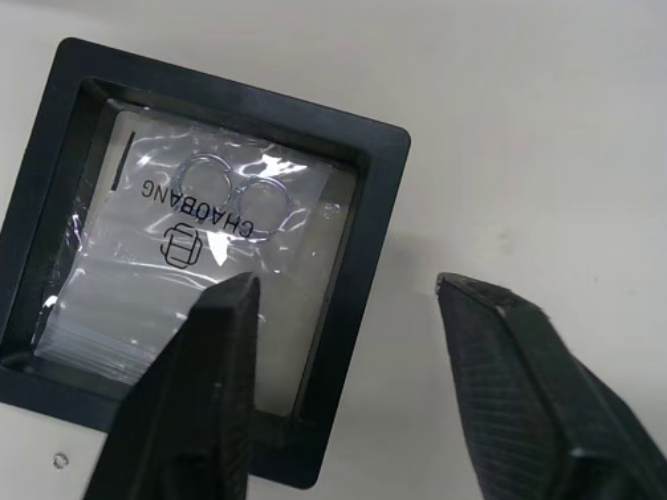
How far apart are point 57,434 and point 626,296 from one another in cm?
12.1

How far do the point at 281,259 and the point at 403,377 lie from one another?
0.109 feet

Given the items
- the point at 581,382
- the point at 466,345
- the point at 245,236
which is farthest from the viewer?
the point at 245,236

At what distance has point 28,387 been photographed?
3.66 inches

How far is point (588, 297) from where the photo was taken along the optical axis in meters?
0.113

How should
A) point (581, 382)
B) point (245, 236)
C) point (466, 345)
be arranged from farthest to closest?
point (245, 236), point (466, 345), point (581, 382)

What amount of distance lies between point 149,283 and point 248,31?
0.057 m

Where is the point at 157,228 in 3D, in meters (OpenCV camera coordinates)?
(-0.036, -0.004, 0.105)

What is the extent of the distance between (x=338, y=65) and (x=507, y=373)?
0.071 m

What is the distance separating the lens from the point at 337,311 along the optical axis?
94 mm

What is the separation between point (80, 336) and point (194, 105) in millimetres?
52

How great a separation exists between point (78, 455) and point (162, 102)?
0.237ft

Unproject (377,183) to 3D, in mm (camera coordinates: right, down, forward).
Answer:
(8, -12, 95)

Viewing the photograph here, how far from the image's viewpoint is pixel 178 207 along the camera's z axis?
0.105 meters

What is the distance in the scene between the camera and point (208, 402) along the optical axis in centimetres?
6.0

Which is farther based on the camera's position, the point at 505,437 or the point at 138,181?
the point at 138,181

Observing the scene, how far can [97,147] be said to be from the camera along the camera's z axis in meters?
0.101

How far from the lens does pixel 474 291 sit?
86 millimetres

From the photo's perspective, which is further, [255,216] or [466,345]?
[255,216]

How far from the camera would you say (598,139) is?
114mm

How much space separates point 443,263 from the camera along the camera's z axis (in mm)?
109

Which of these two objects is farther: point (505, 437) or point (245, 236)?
point (245, 236)

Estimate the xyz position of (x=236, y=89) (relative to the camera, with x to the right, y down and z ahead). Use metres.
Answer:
(-0.018, -0.029, 0.093)
